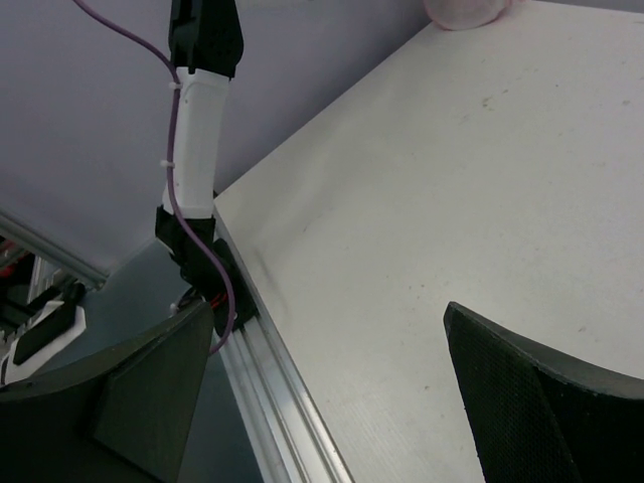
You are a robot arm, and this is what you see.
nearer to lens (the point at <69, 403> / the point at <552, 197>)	The point at <69, 403>.
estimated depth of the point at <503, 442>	3.8 inches.
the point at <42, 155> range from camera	26.9 inches.
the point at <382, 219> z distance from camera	22.6 inches.
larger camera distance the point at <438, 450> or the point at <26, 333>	The point at <26, 333>.
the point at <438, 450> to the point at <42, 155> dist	30.1 inches.
